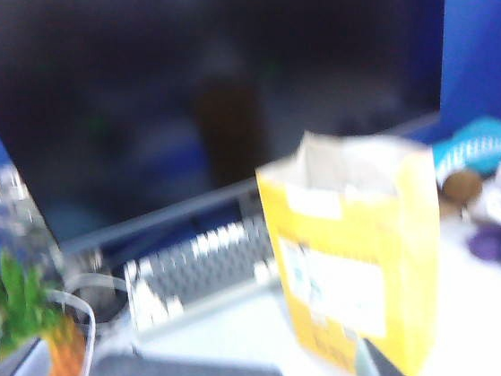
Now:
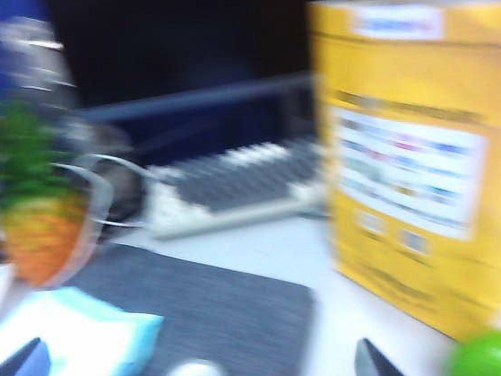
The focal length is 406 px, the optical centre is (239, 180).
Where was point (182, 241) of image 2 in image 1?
[163, 336]
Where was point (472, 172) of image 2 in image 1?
[380, 294]
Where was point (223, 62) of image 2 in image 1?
[179, 186]
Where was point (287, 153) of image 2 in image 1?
[241, 235]
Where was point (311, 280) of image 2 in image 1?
[278, 357]
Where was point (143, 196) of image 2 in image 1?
[121, 296]
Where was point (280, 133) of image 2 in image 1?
[233, 214]
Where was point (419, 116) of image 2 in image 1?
[338, 257]
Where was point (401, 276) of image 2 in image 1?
[345, 355]
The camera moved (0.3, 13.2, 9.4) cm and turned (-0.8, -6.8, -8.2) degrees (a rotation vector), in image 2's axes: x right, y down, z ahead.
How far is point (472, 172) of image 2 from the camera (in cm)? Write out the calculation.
In image 1: (380, 294)
Lens distortion: small
Corrected for the turn = (380, 294) rotated by (0.8, 6.8, 8.2) degrees = (417, 316)
Disparity in y = 316 − 172 = 144 px
Pixels from centre = 316 − 180 = 136 px
Depth = (focal length × move down − pixels from centre × move ahead) / disparity = (406 × 13.2 − 136 × 9.4) / 144 = (5359.2 − 1278.4) / 144 = 4080.8 / 144 = 28.3 cm
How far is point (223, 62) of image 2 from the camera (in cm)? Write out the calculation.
In image 1: (179, 186)
Lens distortion: small
Corrected for the turn = (179, 186) rotated by (0.8, 6.8, 8.2) degrees = (228, 175)
Disparity in y = 175 − 62 = 113 px
Pixels from centre = 175 − 180 = -5 px
Depth = (focal length × move down − pixels from centre × move ahead) / disparity = (406 × 13.2 − (-5) × 9.4) / 113 = (5359.2 − (-47)) / 113 = 5406.2 / 113 = 47.8 cm
